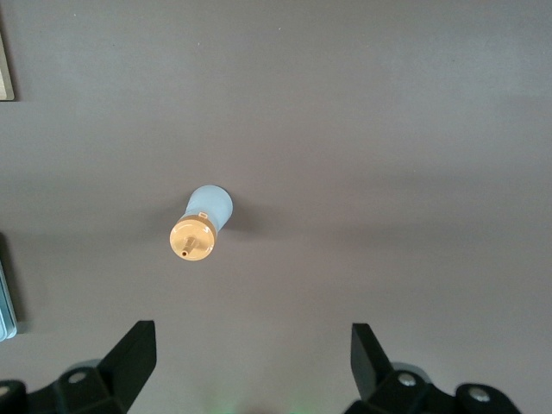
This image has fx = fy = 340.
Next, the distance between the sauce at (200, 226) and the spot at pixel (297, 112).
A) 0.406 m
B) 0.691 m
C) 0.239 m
C
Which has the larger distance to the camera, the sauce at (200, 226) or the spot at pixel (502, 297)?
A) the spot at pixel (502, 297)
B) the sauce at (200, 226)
A
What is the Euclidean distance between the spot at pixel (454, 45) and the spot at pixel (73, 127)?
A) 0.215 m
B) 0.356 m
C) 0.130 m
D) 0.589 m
D
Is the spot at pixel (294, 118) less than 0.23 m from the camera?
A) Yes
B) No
B
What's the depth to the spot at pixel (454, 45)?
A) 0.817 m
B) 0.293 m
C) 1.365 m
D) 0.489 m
D
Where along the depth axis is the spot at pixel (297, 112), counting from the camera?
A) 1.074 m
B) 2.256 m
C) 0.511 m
C
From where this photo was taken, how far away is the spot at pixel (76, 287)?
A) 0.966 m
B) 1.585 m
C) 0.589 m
C
